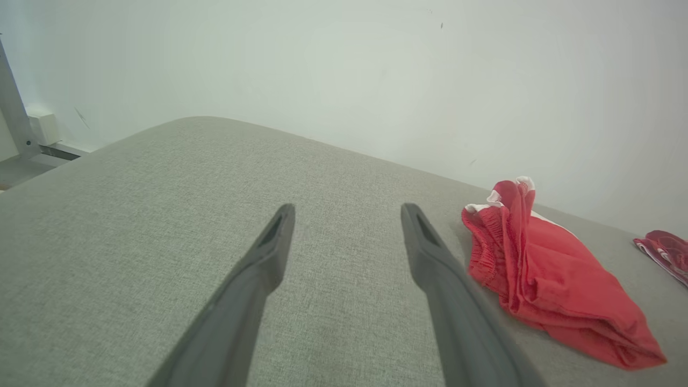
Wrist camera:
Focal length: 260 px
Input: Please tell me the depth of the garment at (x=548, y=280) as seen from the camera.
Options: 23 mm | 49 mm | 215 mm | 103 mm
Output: 215 mm
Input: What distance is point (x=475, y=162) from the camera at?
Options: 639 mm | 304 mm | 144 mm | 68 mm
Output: 639 mm
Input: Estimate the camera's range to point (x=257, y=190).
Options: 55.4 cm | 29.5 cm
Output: 29.5 cm
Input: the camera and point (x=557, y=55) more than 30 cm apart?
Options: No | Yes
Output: Yes
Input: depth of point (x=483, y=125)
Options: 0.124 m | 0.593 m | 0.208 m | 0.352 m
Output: 0.593 m
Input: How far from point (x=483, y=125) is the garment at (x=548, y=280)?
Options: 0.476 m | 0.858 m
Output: 0.476 m
